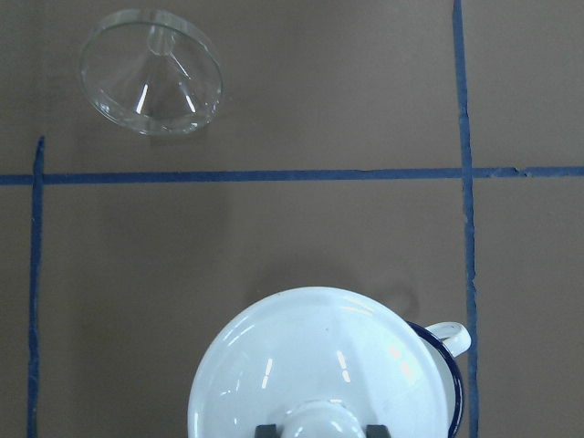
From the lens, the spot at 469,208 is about 403 mm away.
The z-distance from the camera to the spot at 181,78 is 397 mm.
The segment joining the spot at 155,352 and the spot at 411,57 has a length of 366 mm.
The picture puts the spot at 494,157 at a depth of 406 mm.
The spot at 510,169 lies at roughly 406 mm from the camera.
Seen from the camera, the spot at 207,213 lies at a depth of 392 mm.
